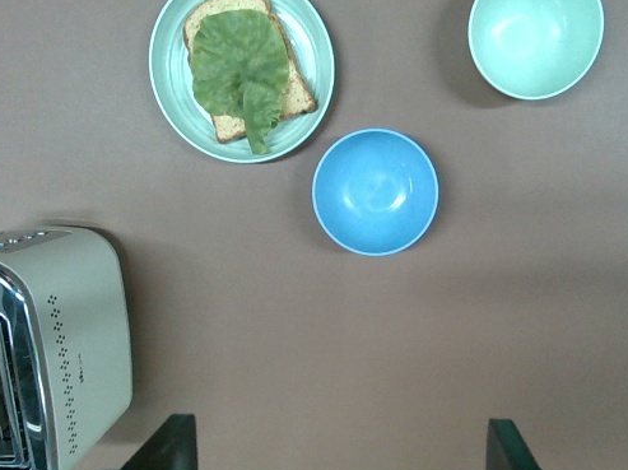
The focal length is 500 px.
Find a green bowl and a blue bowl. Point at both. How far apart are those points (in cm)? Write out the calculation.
Green bowl: at (538, 14), depth ≈ 51.8 cm
Blue bowl: at (376, 177), depth ≈ 56.5 cm
Difference in the image plane ≈ 23.8 cm
Depth difference = 56.5 − 51.8 = 4.7 cm
Distance = √(difference in the image plane² + depth difference²) = √(23.8² + 4.7²) = 24.3 cm
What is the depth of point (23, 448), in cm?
46.3
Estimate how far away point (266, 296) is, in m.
0.61
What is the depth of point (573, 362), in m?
0.62
